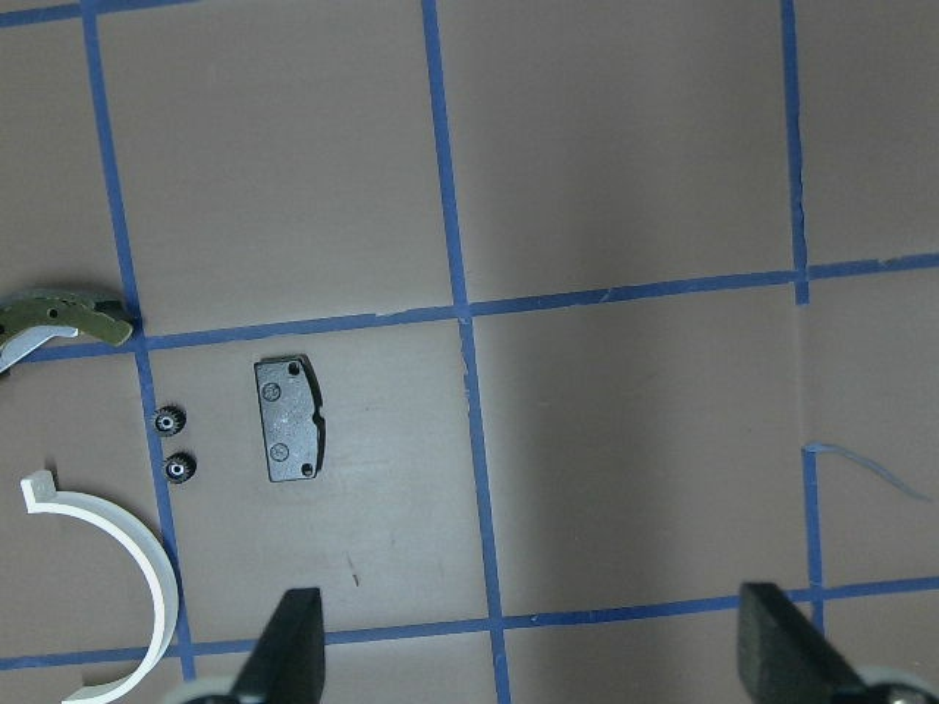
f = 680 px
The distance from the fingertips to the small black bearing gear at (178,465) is 41.4 centimetres.
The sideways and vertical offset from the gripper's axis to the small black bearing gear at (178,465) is 23.3 centimetres to the left and 6.3 centimetres down.
